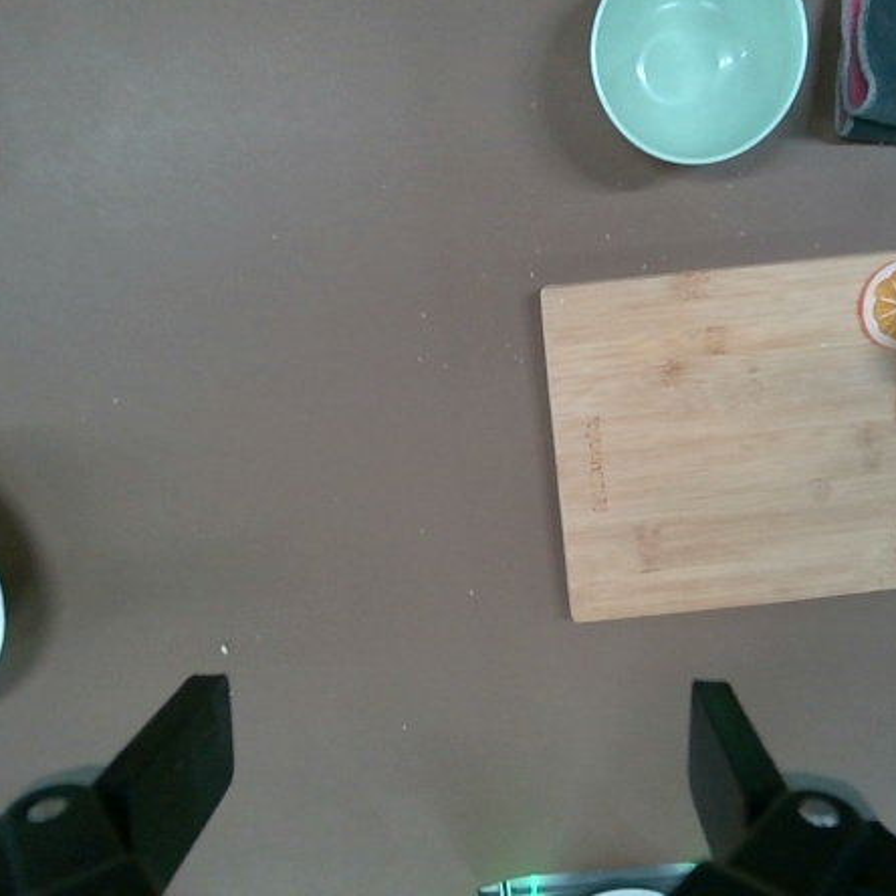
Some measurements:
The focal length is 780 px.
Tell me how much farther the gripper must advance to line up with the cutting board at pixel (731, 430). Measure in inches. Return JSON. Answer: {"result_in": 14.2}
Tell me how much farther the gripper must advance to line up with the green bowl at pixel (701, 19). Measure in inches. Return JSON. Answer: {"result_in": 12.6}
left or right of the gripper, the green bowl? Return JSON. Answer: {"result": "right"}
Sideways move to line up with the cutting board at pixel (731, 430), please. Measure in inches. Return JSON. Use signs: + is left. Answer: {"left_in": -6.1}
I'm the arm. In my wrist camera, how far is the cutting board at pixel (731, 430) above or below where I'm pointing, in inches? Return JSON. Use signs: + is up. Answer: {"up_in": 0.3}
